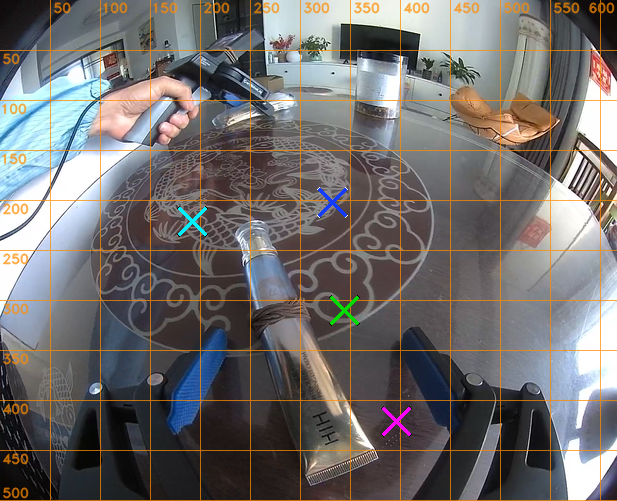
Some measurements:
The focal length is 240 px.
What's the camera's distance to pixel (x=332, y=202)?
17.3cm
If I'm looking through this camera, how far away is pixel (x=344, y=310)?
12.0cm
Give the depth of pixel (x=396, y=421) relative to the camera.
8.5cm
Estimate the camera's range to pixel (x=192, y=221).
16.3cm
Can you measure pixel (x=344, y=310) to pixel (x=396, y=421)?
6.2cm
